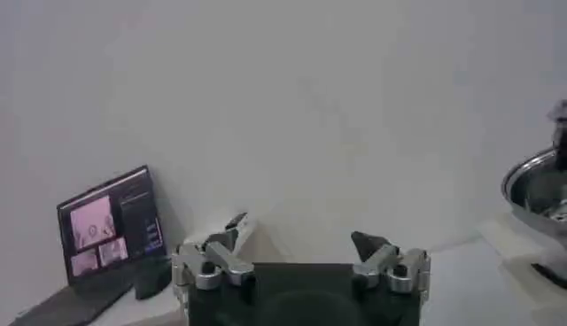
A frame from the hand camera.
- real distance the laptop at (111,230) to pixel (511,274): 930 mm.
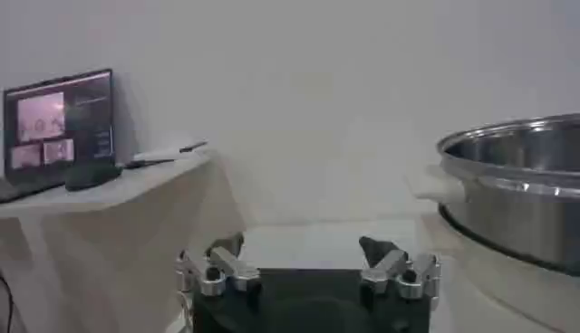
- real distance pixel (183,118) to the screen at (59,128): 363 mm.
